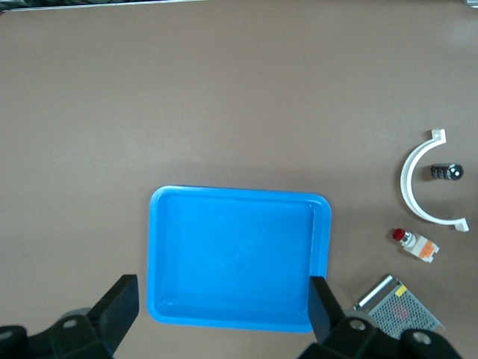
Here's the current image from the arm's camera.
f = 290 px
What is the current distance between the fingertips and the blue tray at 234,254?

16.1 inches

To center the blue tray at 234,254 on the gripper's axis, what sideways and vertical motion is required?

0.1 inches left; 4.4 inches down

